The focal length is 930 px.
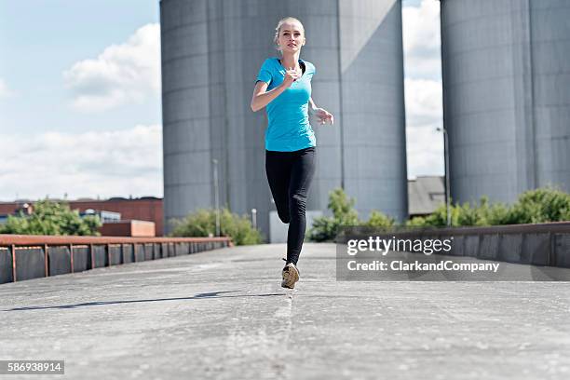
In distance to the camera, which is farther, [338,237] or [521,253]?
[521,253]

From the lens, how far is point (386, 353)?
357 cm

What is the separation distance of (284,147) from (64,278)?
232 inches

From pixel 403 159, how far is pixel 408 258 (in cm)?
6750

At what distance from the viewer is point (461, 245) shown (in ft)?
61.4

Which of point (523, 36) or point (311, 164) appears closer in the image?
point (311, 164)

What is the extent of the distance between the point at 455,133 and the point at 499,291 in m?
66.2

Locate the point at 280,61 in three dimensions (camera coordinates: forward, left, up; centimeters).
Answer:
(751, 3, 103)

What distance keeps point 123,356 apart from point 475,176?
225 feet

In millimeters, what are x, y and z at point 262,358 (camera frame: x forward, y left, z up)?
(3465, 85, -626)

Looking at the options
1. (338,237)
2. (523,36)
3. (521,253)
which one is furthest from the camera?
(523,36)

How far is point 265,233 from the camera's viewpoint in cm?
7906

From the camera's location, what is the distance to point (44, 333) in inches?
186

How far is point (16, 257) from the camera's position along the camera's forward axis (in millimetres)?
12273

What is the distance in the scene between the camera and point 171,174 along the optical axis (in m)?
79.9

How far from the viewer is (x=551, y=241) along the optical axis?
531 inches

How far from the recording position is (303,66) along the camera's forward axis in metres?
7.54

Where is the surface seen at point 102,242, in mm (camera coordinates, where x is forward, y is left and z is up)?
(17078, 3342, -966)

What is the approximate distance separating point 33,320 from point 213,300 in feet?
4.24

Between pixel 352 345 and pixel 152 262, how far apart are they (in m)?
16.7

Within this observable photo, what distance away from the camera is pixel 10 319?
568 centimetres

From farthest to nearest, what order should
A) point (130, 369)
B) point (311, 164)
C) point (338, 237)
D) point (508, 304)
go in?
point (338, 237)
point (311, 164)
point (508, 304)
point (130, 369)
